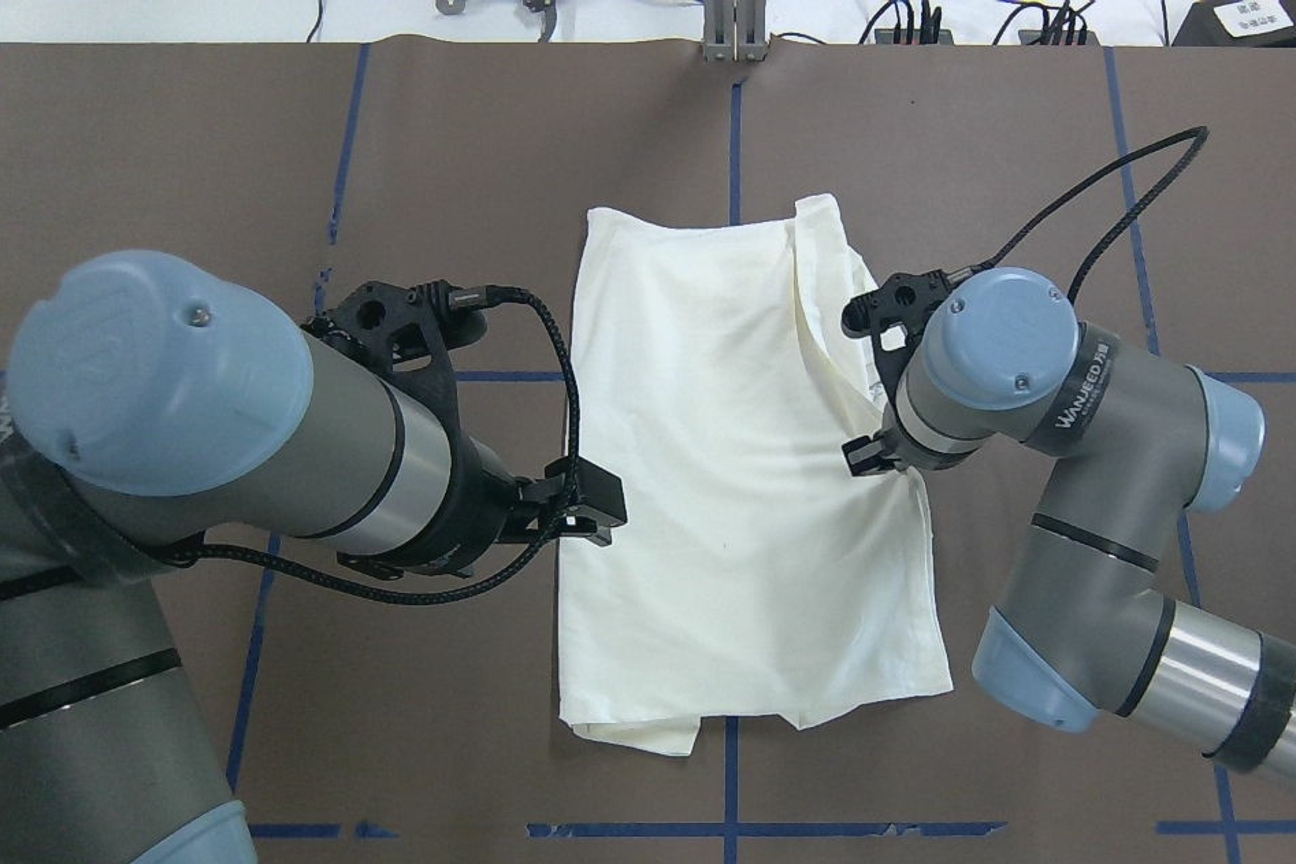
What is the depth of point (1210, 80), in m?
1.029
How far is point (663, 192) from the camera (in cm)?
97.5
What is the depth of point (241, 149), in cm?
98.4
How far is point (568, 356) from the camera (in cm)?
88.4
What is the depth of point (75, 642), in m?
0.330
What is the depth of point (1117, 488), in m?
0.534
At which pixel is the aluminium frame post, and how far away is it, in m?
(732, 30), 0.991 m
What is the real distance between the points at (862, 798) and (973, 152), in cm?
65.1
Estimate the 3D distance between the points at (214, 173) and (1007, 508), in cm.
85.7
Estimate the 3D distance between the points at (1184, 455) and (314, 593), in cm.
69.2
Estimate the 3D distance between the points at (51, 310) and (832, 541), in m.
0.607
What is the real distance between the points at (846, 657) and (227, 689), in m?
0.509
